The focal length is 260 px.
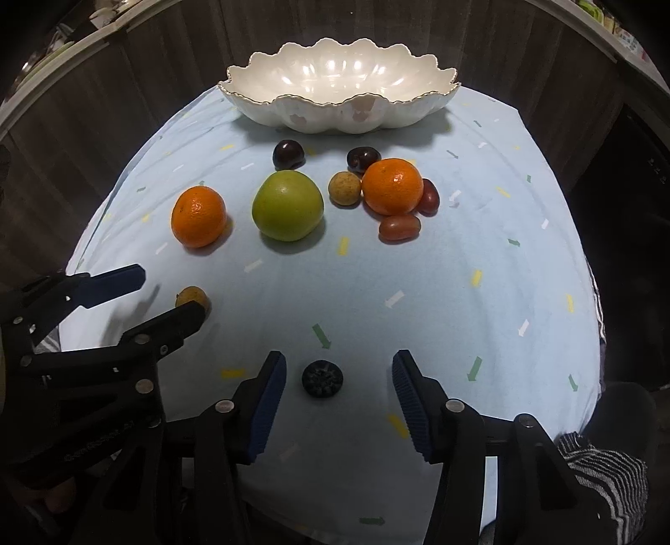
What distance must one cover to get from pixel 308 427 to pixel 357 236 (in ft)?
0.423

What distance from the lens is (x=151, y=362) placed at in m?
0.078

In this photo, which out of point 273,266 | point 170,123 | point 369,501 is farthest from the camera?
point 170,123

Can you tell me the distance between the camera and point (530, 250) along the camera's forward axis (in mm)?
170

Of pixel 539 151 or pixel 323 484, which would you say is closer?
pixel 323 484

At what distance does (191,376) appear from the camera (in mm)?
138

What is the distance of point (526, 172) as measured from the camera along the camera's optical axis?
21.2 centimetres

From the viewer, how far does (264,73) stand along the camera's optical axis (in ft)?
0.864

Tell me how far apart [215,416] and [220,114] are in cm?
37.7

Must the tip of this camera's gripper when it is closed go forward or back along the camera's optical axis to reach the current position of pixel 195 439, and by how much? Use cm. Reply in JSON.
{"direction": "back", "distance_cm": 7.1}

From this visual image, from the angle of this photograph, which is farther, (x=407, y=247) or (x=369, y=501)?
(x=407, y=247)

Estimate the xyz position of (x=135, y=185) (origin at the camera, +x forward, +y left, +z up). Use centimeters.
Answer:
(22.3, 24.7, 12.5)

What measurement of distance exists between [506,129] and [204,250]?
0.396m

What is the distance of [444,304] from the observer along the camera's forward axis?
0.156 metres

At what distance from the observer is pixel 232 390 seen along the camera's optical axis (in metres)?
0.135

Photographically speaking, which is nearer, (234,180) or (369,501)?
(369,501)

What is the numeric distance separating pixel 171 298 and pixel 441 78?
0.376 metres

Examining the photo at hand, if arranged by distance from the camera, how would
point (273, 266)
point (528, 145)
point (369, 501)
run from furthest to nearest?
point (528, 145), point (273, 266), point (369, 501)

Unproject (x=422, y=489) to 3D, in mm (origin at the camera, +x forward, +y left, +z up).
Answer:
(108, -47, -113)

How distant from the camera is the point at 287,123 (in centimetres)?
20.5

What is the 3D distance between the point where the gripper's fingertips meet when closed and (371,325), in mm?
33

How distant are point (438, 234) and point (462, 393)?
0.112 metres

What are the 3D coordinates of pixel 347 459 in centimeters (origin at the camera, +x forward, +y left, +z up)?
(11.8, -0.5, -9.3)

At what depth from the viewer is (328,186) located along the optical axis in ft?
0.677

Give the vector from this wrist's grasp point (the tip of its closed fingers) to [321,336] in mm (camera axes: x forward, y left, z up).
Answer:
(21, 11, 9)

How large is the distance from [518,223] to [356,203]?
0.144 metres

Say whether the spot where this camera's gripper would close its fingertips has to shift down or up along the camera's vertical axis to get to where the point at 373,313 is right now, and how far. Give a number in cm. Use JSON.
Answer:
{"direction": "up", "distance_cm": 2.1}
